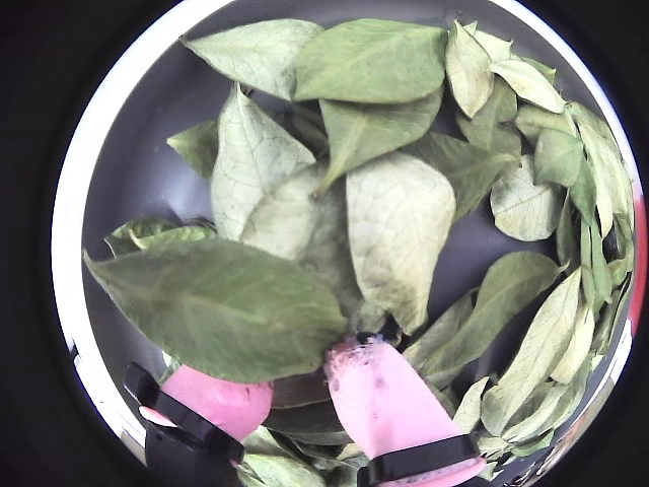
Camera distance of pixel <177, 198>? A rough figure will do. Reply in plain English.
Pixel <177, 198> sits about 11cm away.
